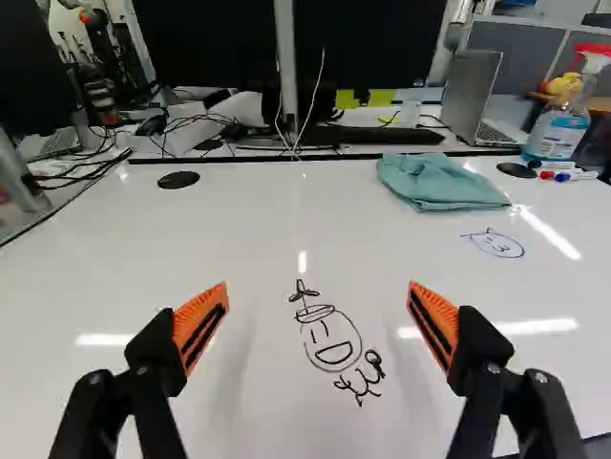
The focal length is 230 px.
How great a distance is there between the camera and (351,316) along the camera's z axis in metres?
0.253

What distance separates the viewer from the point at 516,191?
489 millimetres

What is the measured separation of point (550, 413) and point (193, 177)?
0.597 meters

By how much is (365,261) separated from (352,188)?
8.73 inches

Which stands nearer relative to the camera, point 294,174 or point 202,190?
point 202,190

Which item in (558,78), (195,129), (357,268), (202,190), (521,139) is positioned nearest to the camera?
(357,268)

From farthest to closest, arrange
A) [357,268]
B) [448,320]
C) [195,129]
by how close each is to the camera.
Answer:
[195,129]
[357,268]
[448,320]

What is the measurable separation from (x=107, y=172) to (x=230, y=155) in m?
0.282

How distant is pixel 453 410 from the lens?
0.184m

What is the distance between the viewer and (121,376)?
0.106 metres

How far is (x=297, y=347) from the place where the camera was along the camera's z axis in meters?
0.219

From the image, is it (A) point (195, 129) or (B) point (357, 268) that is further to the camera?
(A) point (195, 129)

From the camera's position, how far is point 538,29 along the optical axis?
1.692 meters

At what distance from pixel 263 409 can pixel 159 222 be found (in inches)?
12.98

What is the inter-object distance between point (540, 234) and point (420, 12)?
1.974 feet

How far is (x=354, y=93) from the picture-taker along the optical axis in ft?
2.216

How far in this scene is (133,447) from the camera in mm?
153

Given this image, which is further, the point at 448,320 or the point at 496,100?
the point at 496,100

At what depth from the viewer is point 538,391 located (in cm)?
9.2

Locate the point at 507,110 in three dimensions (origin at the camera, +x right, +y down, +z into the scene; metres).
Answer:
(1.802, -1.178, 2.073)

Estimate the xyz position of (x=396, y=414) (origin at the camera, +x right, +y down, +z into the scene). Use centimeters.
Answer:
(6.6, 14.1, 17.9)

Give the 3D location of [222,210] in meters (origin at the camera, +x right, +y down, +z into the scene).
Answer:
(-0.169, -0.049, 0.424)

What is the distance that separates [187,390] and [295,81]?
60.1cm
